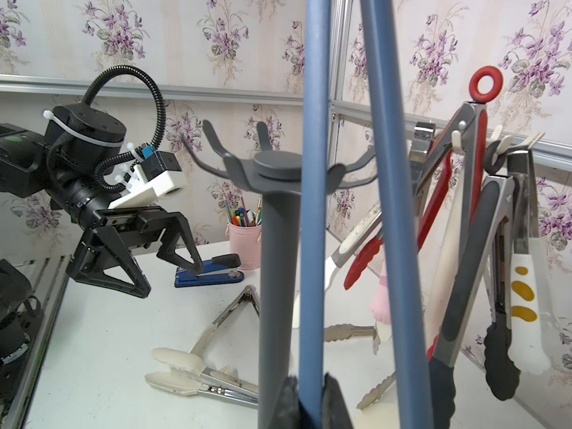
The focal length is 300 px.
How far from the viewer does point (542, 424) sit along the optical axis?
0.458 meters

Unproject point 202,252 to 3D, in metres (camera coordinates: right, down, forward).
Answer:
(-0.225, 0.100, 0.850)

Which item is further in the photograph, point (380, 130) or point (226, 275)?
point (226, 275)

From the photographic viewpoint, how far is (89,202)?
36.8 centimetres

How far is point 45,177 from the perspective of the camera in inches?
15.32

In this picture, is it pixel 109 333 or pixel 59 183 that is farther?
pixel 109 333

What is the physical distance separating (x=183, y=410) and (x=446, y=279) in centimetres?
41.4

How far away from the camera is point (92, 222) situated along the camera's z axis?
0.346 m

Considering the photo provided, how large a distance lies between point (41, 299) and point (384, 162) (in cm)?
80.1

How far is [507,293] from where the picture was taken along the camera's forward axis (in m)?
0.248

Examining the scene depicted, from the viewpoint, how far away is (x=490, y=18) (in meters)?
0.512

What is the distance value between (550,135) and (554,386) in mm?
388

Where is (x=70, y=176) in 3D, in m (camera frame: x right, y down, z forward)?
(-0.255, -0.041, 0.382)

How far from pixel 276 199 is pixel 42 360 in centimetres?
62.2

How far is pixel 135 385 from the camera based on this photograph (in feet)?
1.605

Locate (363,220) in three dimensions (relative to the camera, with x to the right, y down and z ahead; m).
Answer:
(0.081, 0.006, 0.303)

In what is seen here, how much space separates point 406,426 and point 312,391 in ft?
0.091

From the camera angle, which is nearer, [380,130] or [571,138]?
[380,130]

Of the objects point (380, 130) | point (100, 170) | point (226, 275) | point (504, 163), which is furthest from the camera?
point (226, 275)

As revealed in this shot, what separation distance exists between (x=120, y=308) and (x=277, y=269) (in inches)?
24.58

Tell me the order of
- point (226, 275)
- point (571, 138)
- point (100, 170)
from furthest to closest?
point (226, 275)
point (571, 138)
point (100, 170)

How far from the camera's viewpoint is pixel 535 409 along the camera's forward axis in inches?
18.94

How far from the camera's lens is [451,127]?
224mm
